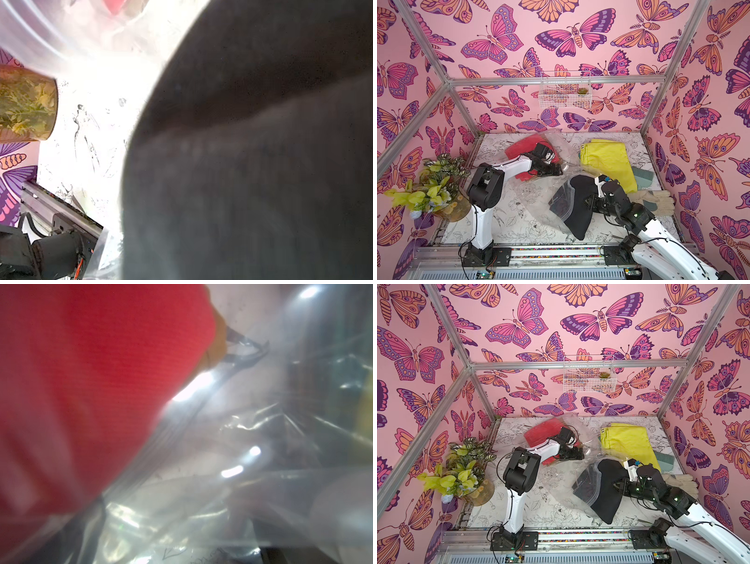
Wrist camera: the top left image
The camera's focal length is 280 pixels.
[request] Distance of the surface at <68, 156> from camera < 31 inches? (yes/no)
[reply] Yes.
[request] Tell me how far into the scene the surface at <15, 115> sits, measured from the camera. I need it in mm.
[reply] The surface at <15, 115> sits about 579 millimeters away.
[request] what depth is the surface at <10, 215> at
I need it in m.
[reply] 0.751 meters from the camera.
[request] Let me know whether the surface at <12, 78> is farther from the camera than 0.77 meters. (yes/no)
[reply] No.
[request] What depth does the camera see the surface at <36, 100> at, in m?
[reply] That's 0.600 meters.
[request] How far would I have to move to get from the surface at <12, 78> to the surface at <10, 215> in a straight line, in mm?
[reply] 336 millimeters
